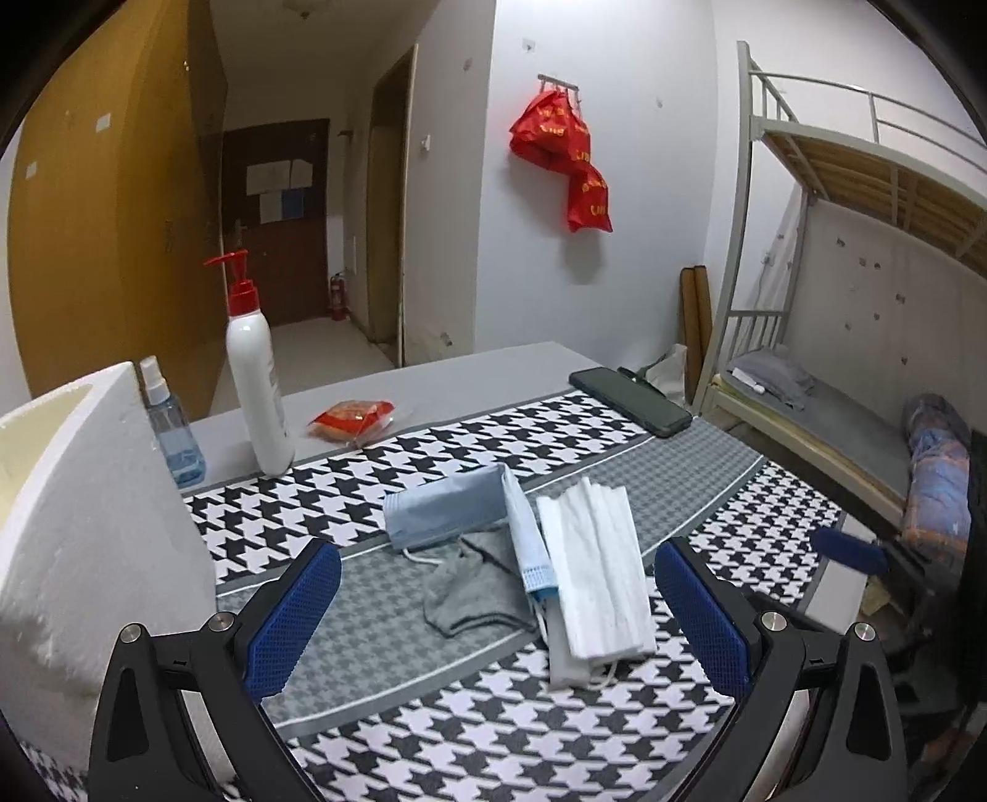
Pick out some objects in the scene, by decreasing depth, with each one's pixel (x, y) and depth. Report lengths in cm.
1. red fire extinguisher: [338, 308]; 323.5 cm
2. red plastic bag: [588, 198]; 125.3 cm
3. gray cloth: [780, 374]; 123.3 cm
4. red plastic bag: [549, 134]; 100.0 cm
5. red snack package: [356, 422]; 35.1 cm
6. white pump bottle: [248, 340]; 24.7 cm
7. blue face mask: [433, 513]; 24.7 cm
8. white face mask: [589, 531]; 22.5 cm
9. gray cloth: [480, 585]; 22.4 cm

